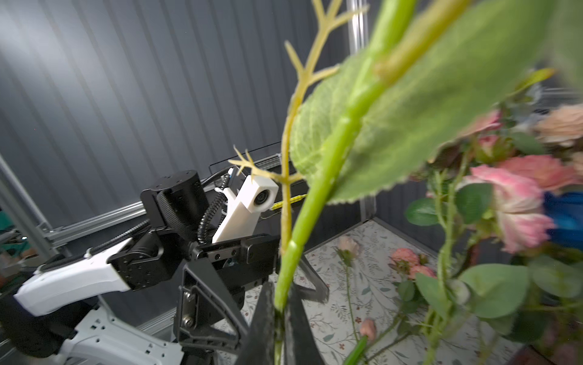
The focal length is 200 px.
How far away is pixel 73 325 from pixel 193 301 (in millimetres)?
381

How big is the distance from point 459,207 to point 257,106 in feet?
1.937

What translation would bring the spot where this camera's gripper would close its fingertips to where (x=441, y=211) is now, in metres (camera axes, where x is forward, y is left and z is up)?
(0.097, -0.149, 0.022)

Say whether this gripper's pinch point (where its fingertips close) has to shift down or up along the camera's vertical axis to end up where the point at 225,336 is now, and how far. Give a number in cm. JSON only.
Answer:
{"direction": "down", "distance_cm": 5.4}

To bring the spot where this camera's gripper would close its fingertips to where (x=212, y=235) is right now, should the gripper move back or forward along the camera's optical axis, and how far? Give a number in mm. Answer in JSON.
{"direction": "forward", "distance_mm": 140}

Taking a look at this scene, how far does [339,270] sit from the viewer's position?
2.323ft

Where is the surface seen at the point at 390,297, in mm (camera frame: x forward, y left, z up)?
(590, -312, -318)

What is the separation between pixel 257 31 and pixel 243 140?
303mm

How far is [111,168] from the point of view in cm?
54.5

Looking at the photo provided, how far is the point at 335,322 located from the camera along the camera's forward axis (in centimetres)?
56.3

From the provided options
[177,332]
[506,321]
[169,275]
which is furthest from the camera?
[169,275]

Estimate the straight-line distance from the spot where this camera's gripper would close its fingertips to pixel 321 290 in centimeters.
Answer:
12.8

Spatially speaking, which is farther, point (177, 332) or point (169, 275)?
point (169, 275)

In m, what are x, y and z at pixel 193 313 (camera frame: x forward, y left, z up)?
(0.155, 0.067, -0.094)

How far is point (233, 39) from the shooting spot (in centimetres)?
58.8

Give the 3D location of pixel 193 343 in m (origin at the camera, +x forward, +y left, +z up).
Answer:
(0.154, 0.067, -0.116)

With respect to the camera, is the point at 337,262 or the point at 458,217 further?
the point at 337,262

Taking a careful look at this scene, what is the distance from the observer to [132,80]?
518 millimetres

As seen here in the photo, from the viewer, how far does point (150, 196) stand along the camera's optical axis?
23.1 centimetres

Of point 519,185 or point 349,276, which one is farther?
point 349,276

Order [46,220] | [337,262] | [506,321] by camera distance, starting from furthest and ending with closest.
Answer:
[337,262], [46,220], [506,321]

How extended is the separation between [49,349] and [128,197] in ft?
1.086

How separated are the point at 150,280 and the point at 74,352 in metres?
0.250

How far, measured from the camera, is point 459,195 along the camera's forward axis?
0.177m

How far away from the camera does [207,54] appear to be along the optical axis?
1.878 ft

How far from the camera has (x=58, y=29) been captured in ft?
1.447

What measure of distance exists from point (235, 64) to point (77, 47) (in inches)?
14.08
